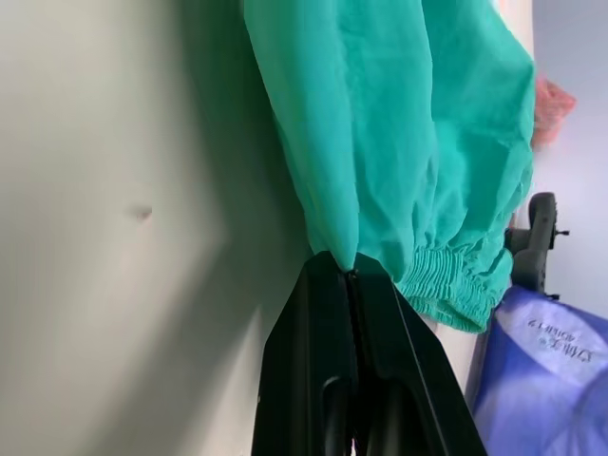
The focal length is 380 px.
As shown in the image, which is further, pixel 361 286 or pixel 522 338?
pixel 522 338

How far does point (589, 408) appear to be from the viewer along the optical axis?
38.1cm

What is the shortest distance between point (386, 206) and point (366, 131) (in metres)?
0.020

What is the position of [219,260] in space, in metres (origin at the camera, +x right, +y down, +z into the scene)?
(-0.019, 0.008, 0.086)

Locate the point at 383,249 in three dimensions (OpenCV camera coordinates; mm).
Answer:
(22, 6, 101)

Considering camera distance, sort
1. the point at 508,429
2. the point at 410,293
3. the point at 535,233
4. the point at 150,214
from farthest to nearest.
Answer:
the point at 535,233 > the point at 508,429 > the point at 410,293 > the point at 150,214

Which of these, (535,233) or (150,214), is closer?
(150,214)

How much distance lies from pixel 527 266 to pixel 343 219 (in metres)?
0.476

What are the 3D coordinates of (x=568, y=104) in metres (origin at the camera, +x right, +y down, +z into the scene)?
(0.463, -0.214, 0.646)

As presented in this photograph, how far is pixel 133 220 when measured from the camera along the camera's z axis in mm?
72

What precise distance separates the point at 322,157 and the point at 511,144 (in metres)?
0.114

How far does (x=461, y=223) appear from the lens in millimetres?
150

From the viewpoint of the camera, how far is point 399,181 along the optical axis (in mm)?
96

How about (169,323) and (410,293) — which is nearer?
(169,323)

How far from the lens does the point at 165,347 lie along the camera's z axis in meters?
0.075

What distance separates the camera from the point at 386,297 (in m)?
0.072

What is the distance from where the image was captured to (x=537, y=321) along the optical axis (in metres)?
0.425

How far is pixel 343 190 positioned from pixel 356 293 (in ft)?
0.070

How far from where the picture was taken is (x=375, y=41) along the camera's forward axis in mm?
90

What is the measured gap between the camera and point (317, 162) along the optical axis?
0.076 meters

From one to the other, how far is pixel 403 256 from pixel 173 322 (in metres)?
0.062

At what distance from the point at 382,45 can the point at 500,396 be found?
415 mm

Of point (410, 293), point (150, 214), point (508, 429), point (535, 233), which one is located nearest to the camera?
point (150, 214)
